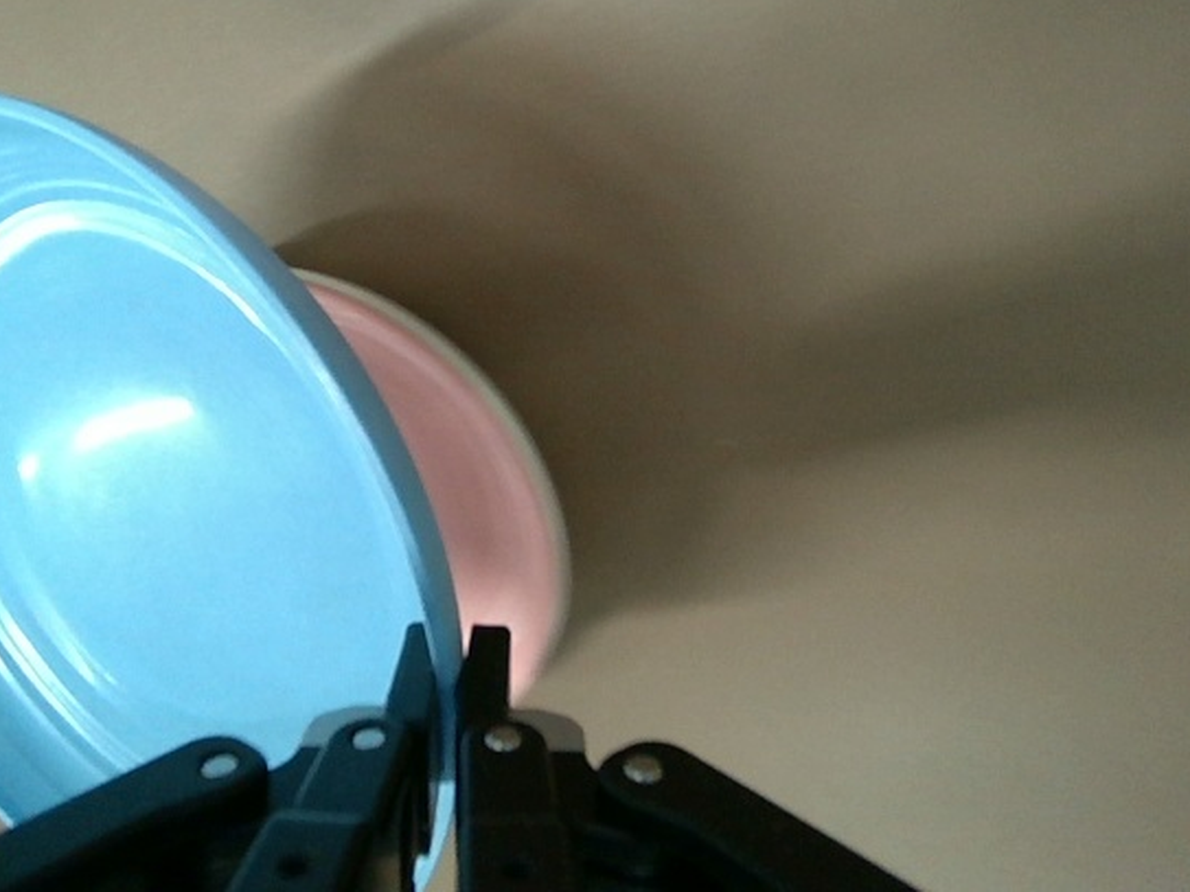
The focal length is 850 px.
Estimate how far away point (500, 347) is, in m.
0.288
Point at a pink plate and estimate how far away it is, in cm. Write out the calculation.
Pixel: (470, 476)
Endpoints: (389, 300), (549, 653)
Apparent size = √((549 - 389)² + (653 - 300)²) = 388 px
Real size ≈ 14.0 cm
Distance from the camera = focal length · real size / apparent size = 850 · 14.0 / 388 = 30.7 cm
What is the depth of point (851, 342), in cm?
24.5
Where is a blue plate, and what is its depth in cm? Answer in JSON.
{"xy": [97, 476], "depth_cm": 19.4}
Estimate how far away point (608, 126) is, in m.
0.245
